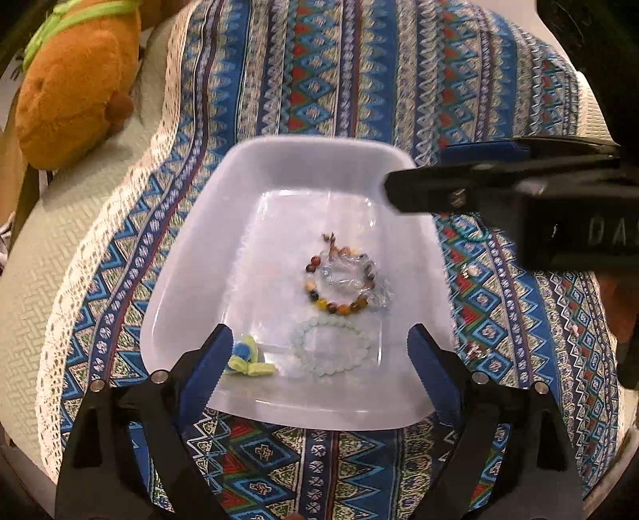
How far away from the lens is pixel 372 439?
6.00 inches

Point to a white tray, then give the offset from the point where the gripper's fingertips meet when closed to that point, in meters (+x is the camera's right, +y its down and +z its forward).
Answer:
(191, 280), offset (-0.102, -0.020, 0.048)

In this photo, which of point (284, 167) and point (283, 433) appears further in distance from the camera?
point (284, 167)

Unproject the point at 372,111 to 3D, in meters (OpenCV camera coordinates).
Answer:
(0.070, -0.195, 0.273)

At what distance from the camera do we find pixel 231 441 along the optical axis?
14.9 centimetres

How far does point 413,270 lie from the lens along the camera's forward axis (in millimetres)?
192

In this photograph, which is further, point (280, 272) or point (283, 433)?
point (280, 272)

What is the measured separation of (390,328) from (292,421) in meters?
0.128

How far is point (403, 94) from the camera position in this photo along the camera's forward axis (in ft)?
0.845

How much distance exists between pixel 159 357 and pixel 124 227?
0.552ft

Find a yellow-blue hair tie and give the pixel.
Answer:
[248,360]

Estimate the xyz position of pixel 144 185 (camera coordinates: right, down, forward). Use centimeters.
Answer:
(-21.9, -9.5, 24.1)

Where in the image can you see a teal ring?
[470, 238]

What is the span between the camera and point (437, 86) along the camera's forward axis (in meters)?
0.245

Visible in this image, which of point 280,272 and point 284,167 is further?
point 284,167

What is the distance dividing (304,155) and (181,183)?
0.527 feet

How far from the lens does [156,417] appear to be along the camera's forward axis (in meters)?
0.049

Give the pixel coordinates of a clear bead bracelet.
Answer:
[378,289]

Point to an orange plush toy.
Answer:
[76,80]

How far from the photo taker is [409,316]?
7.22 inches

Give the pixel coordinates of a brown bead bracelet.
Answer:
(340, 308)

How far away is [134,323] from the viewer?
0.551ft

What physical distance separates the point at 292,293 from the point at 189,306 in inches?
3.80
